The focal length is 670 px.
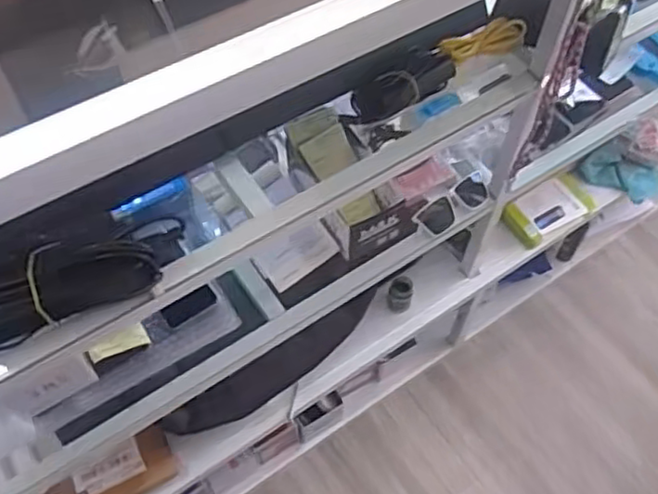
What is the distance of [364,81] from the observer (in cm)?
76.9

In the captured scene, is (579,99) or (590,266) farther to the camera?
(590,266)

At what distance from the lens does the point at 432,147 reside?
2.545 feet

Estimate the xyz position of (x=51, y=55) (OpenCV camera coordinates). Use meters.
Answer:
(-0.267, -0.185, 0.664)

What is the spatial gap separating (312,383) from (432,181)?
1.263ft

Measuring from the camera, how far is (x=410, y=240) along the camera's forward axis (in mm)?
989

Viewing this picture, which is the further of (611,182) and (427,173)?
(611,182)

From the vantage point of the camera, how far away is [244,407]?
102.4 cm

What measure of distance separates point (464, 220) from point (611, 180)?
51.7 cm

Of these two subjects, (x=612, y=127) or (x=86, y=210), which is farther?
(x=612, y=127)

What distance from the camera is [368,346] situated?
114.8 centimetres

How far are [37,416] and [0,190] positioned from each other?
0.497m

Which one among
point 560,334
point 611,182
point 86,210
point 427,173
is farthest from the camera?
point 560,334

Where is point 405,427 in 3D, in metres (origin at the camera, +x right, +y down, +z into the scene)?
(0.158, 0.373, 1.382)

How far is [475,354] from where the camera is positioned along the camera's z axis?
1.479 metres

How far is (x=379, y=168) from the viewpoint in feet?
2.460

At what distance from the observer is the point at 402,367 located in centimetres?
139.9

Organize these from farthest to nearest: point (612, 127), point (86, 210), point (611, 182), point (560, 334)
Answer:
point (560, 334), point (611, 182), point (612, 127), point (86, 210)

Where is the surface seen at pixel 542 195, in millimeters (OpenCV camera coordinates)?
(422, -102, 1308)

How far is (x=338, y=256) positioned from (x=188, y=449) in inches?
14.88

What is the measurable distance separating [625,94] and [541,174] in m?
0.238

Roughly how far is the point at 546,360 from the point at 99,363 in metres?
0.981

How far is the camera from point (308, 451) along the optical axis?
4.434 feet
